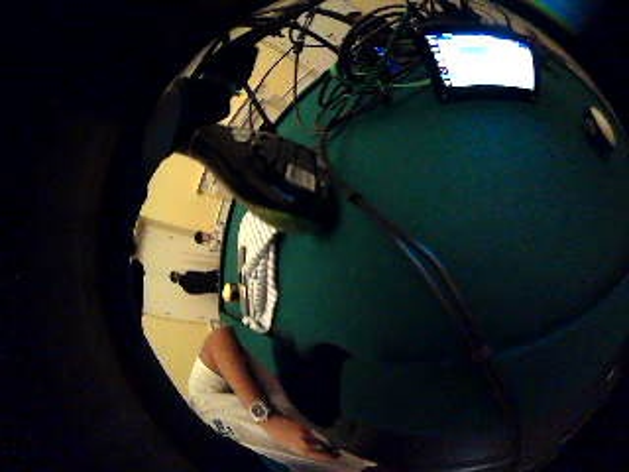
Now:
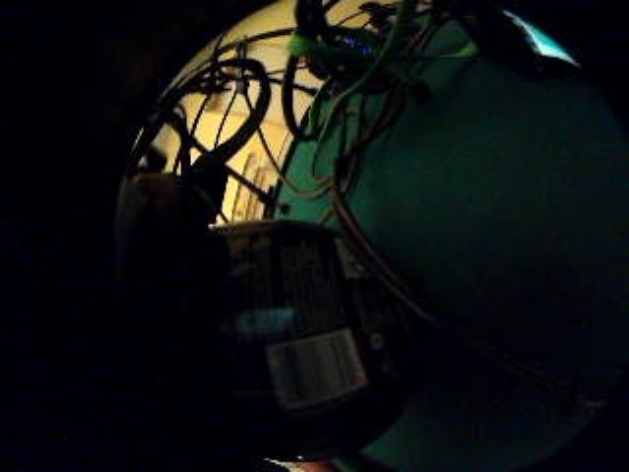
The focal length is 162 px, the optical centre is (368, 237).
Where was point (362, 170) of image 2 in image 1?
[344, 129]
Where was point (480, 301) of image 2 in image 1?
[365, 183]
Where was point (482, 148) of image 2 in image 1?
[391, 131]
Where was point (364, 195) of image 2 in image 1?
[339, 141]
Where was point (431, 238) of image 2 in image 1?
[357, 161]
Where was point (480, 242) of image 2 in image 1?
[372, 163]
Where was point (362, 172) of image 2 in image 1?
[343, 130]
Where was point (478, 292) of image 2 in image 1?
[365, 179]
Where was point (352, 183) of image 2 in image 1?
[336, 135]
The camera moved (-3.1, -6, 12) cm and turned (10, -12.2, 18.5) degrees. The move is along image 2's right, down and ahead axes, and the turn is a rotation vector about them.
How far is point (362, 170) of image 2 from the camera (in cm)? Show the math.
In image 1: (344, 129)
Lens distortion: too large to triangulate
Depth ≈ 13.8 cm
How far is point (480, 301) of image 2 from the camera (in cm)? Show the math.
In image 1: (365, 183)
Lens distortion: too large to triangulate
Depth ≈ 5.7 cm
